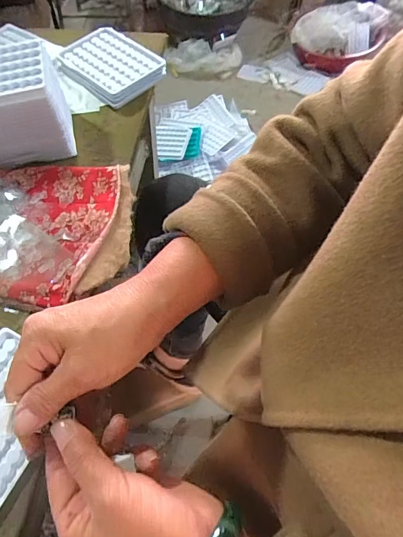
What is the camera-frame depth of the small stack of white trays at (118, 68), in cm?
52.3
